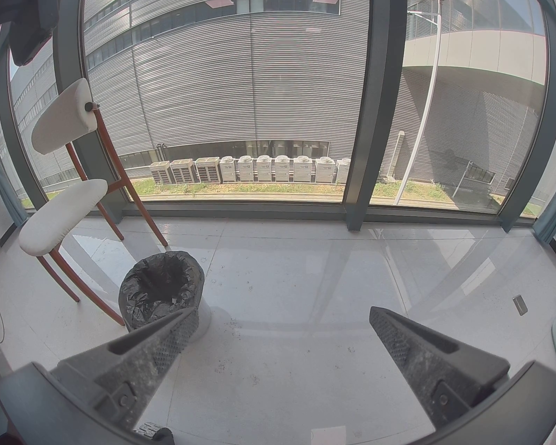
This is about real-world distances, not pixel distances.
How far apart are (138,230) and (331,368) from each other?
117.2 cm

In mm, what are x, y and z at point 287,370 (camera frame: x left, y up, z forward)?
(-26, -445, 453)

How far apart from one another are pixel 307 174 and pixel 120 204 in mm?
1217

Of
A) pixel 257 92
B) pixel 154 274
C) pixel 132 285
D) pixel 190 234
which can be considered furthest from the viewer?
pixel 190 234

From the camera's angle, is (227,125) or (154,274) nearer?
(154,274)

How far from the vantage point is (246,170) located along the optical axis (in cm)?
90.8

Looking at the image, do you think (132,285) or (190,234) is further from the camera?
(190,234)

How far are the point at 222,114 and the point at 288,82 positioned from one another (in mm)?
323

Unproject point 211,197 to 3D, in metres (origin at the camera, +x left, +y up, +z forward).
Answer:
(0.393, 0.148, 1.027)

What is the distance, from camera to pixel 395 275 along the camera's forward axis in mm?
687

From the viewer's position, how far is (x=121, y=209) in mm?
1002

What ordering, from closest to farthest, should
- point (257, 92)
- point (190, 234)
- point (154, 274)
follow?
point (154, 274) → point (257, 92) → point (190, 234)

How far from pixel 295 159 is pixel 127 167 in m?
1.030

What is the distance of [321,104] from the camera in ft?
2.234

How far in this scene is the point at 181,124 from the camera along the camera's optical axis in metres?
0.760

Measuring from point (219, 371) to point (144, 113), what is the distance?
1.156 meters

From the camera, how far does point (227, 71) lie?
60.8 centimetres

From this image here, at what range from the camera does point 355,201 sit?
2.661ft

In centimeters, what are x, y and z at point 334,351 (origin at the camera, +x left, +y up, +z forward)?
(-17.9, -41.0, 48.9)

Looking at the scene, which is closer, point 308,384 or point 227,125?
point 308,384

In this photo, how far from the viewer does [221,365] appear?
461 mm

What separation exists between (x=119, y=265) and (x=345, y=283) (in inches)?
42.46

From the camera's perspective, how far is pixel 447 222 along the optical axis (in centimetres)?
91.4
